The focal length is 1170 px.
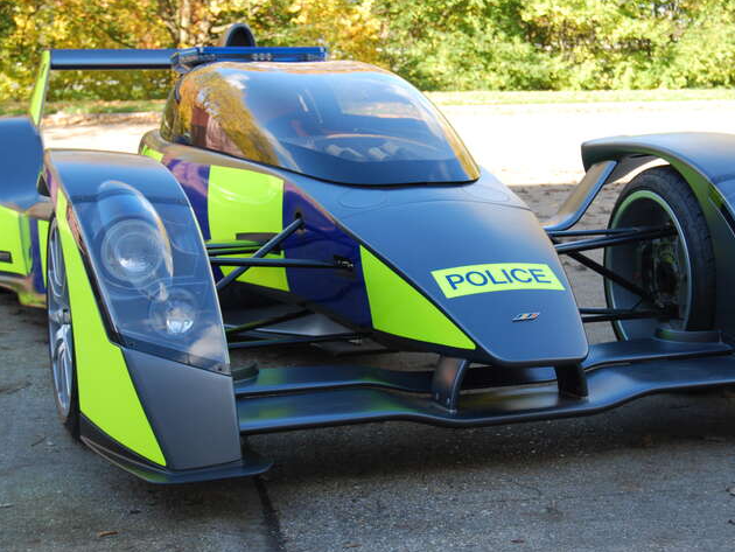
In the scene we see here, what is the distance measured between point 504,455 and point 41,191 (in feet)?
7.18

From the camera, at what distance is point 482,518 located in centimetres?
360

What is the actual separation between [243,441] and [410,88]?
92.0 inches

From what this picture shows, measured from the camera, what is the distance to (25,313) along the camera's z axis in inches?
267

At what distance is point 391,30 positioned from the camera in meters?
25.5

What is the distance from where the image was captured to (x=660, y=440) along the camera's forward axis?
4350 millimetres

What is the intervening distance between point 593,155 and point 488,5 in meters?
21.2

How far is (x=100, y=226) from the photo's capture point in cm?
385

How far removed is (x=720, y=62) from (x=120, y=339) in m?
24.6

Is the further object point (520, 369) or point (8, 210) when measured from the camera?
point (8, 210)

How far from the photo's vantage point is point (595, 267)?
5143 millimetres

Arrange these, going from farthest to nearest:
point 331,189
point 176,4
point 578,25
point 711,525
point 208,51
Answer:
point 578,25
point 176,4
point 208,51
point 331,189
point 711,525

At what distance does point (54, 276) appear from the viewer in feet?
14.8

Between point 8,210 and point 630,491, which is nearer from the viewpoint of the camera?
point 630,491

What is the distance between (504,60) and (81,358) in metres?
22.5

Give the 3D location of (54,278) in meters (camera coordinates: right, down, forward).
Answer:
(-1.20, 0.01, 4.50)

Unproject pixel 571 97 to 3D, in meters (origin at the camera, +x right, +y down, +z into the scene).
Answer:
(3.98, -3.49, 22.79)

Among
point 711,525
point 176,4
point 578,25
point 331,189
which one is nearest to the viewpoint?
point 711,525

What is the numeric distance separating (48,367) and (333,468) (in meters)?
2.01

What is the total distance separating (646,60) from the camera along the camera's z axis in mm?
26263

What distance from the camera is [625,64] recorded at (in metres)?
25.8

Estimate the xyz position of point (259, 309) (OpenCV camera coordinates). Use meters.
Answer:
(-0.52, 0.16, 5.59)
